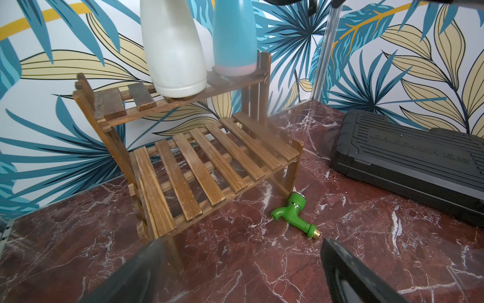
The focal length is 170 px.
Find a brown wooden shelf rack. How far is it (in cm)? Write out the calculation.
Location: (199, 163)
Endpoints: (124, 174), (267, 106)
Size in the image = √((267 - 124)² + (174 - 106)²) = 158 px
Real size ≈ 30.7 cm
Depth = focal length × real size / size in the image = 170 × 30.7 / 158 = 33.0 cm
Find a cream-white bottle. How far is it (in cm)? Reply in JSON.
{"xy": [173, 52], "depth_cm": 21.7}
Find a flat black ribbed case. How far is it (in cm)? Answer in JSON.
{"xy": [408, 163], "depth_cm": 42.1}
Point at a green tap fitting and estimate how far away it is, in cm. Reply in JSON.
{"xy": [293, 212], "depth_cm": 38.8}
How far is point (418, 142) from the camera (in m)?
0.481
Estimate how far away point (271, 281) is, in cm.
31.6
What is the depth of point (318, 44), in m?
0.763
